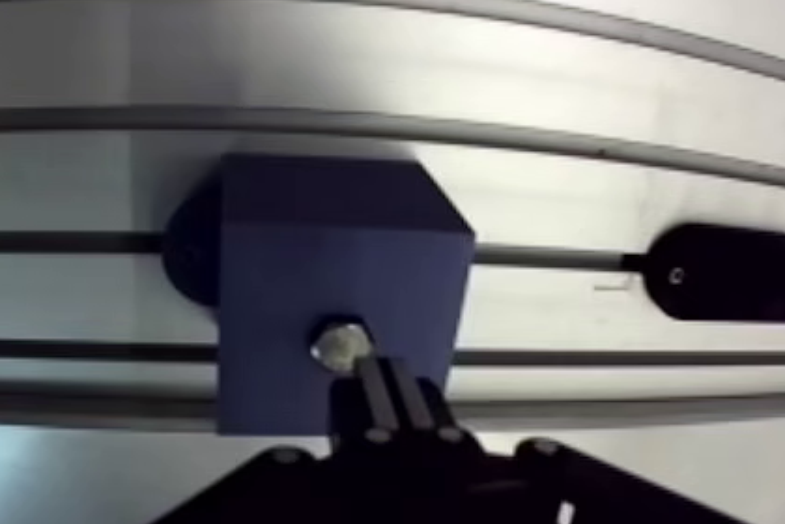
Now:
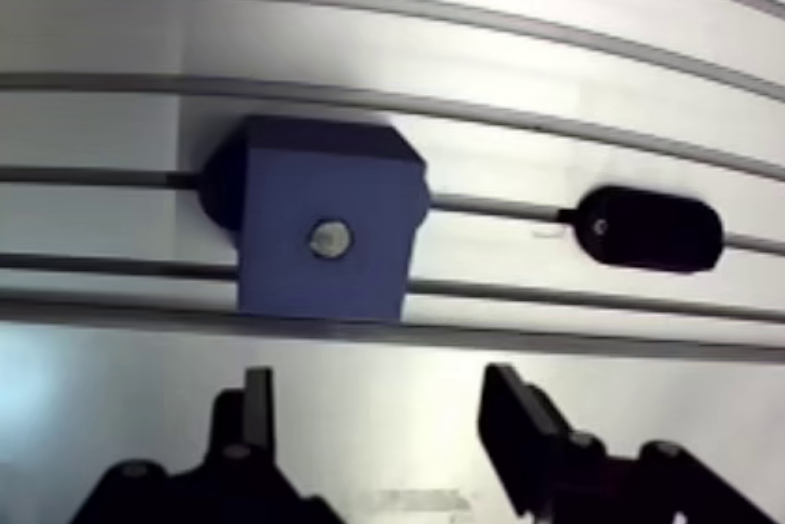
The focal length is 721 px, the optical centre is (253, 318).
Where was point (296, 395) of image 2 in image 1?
hidden
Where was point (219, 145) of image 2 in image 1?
[187, 195]
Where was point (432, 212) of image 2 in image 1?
[473, 269]
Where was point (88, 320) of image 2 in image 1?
[39, 416]
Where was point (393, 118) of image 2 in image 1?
[417, 150]
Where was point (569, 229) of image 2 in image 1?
[637, 278]
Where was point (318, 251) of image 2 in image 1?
[325, 364]
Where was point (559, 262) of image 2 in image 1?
[625, 319]
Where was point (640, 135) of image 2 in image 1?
[723, 158]
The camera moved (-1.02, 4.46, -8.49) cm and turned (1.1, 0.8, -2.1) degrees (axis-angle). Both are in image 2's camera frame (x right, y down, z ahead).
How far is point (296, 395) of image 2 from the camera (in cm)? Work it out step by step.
Match in image 1: hidden, so can't triangulate
Depth by eye: about 41.5 cm
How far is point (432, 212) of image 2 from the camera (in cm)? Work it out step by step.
Match in image 1: (473, 269)
Lens distortion: too large to triangulate
Depth by eye: about 37.2 cm
